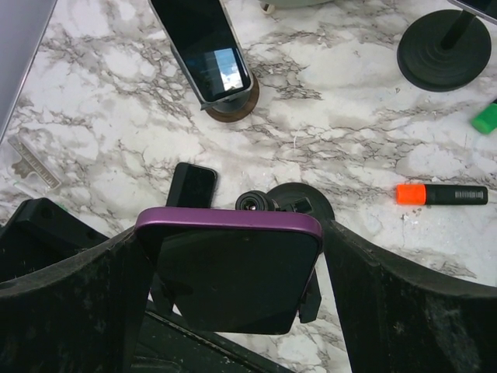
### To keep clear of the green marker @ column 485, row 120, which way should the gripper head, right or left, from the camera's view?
left

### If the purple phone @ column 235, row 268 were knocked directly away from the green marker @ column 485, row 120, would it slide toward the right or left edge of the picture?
left

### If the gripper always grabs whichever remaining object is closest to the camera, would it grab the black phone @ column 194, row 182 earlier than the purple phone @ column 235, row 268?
no

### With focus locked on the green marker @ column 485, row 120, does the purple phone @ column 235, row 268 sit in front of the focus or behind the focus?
in front of the focus

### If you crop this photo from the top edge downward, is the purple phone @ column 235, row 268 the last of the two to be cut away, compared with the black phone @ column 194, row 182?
yes

